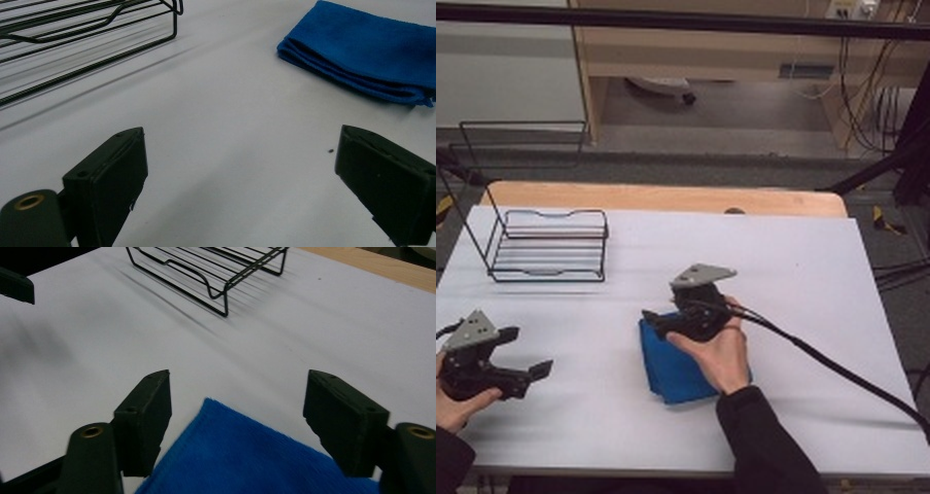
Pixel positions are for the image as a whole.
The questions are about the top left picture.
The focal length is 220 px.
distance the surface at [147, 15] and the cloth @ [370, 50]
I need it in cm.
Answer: Close to 26.7 cm.
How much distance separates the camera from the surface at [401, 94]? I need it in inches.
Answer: 8.3 in.
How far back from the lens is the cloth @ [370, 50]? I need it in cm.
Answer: Approximately 25.1 cm.
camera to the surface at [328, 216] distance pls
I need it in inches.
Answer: About 5.8 in from the camera.
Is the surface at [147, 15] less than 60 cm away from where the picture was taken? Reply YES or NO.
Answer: YES
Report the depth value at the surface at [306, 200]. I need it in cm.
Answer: Close to 15.1 cm.
